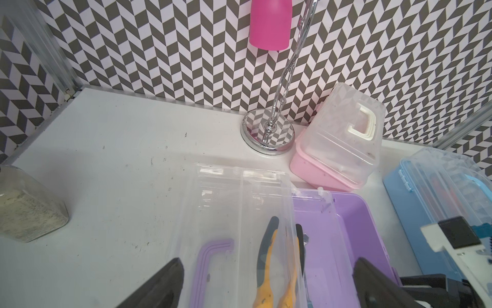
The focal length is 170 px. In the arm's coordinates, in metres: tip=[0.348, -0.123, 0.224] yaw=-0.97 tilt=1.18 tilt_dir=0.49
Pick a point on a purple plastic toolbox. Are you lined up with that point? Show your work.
Purple plastic toolbox: pixel (330, 266)
Going straight down, the gripper lands at: (221, 294)
Error right in the picture: about 0.193 m
Error up in the picture: about 0.041 m
Picture right, in the arm's axes = (cos(yaw), sin(yaw)) = (cos(-0.97), sin(-0.97)) = (0.565, -0.825)
Picture up, in the arm's axes = (-sin(yaw), cos(yaw)) = (0.825, 0.565)
Move = error right * picture right + error up * picture up = 0.193 * (0.565, -0.825) + 0.041 * (0.825, 0.565) = (0.143, -0.136) m
Goal = tip + move = (0.348, -0.123) + (0.143, -0.136) = (0.491, -0.259) m
Length of the move = sqrt(0.143^2 + (-0.136)^2) = 0.197 m
Lined up (within 0.02 m)? 0.197 >= 0.02, so no
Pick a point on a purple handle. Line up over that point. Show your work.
Purple handle: pixel (223, 245)
Going straight down, the gripper lands at: (221, 294)
Error right in the picture: about -0.004 m
Error up in the picture: about 0.063 m
Picture right, in the arm's axes = (cos(yaw), sin(yaw)) = (cos(-0.97), sin(-0.97)) = (0.565, -0.825)
Picture up, in the arm's axes = (-sin(yaw), cos(yaw)) = (0.825, 0.565)
Move = error right * picture right + error up * picture up = -0.004 * (0.565, -0.825) + 0.063 * (0.825, 0.565) = (0.050, 0.039) m
Goal = tip + move = (0.348, -0.123) + (0.050, 0.039) = (0.398, -0.084) m
Length of the move = sqrt(0.050^2 + 0.039^2) = 0.063 m
Already lined up (within 0.02 m)? 0.063 >= 0.02, so no
